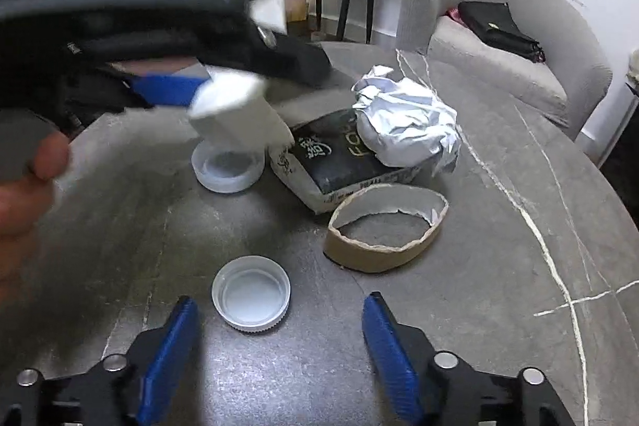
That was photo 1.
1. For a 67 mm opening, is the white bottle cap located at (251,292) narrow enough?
yes
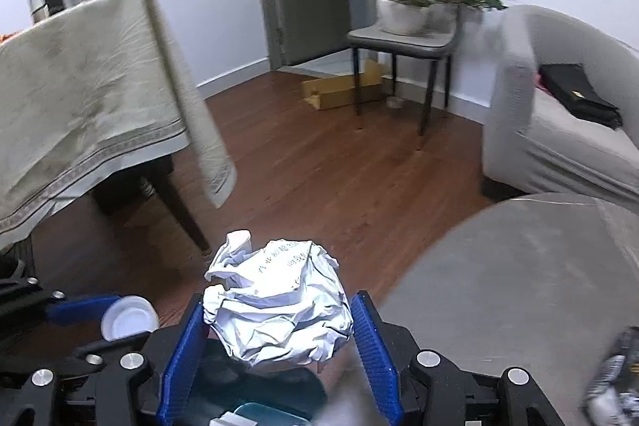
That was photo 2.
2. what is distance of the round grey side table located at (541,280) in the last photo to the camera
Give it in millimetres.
162
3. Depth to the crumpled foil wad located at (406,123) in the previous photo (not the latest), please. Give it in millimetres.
126
